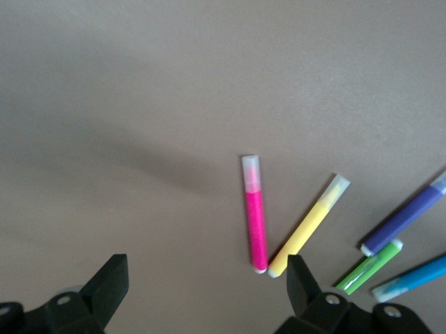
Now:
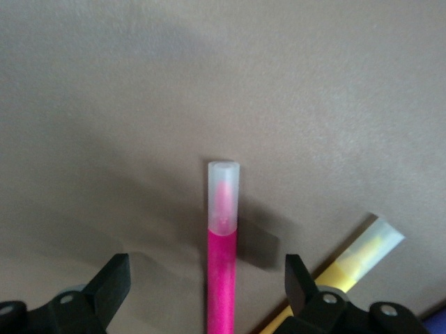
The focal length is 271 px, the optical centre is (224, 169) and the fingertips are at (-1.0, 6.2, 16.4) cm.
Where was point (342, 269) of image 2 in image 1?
[320, 205]
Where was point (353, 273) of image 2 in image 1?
[326, 206]
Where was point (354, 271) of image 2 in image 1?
[326, 205]
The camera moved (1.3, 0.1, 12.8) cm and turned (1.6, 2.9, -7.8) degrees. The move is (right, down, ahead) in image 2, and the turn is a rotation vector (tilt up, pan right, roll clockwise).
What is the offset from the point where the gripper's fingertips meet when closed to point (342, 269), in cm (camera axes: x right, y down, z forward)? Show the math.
Match in image 1: (320, 205)
Lens distortion: small
Corrected for the turn = (320, 205) rotated by (-1.6, -2.9, 7.8) degrees = (299, 224)
Parallax in y = 224 - 269 = -45 px
Pixels from centre = 224 - 169 = 55 px
Depth = (focal length × move down - pixels from centre × move ahead) / parallax = (271 × 0.1 - 55 × 12.8) / (-45) = (27.1 - 704) / (-45) = -676.9 / (-45) = 15.0 cm
Right of the camera = (x - centre x) × depth / focal length = (342 - 224) × 15.0 / 271 = 6.5 cm
Down from the camera = (y - centre y) × depth / focal length = (269 - 169) × 15.0 / 271 = 5.5 cm
Offset = (right, down, depth) - fingertips = (6.5, 5.5, 15.0) - (-1.0, 6.2, 16.4) = (7.5, -0.7, -1.4) cm
Between the fingers? no
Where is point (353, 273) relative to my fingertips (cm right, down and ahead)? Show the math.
Match in image 1: (326, 206)
Lens distortion: small
Corrected for the turn = (326, 206) rotated by (-1.6, -2.9, 7.8) degrees = (305, 225)
Parallax in x = 305 - 353 = -48 px
Pixels from centre = 305 - 224 = 81 px
Depth = (focal length × move right - pixels from centre × move ahead) / parallax = (271 × 1.3 - 81 × 12.8) / (-48) = (352.3 - 1036.8) / (-48) = -684.5 / (-48) = 14.3 cm
Right of the camera = (x - centre x) × depth / focal length = (353 - 224) × 14.3 / 271 = 6.8 cm
Down from the camera = (y - centre y) × depth / focal length = (273 - 169) × 14.3 / 271 = 5.5 cm
Offset = (right, down, depth) - fingertips = (6.8, 5.5, 14.3) - (-1.0, 6.2, 16.4) = (7.8, -0.7, -2.1) cm
Between the fingers? no
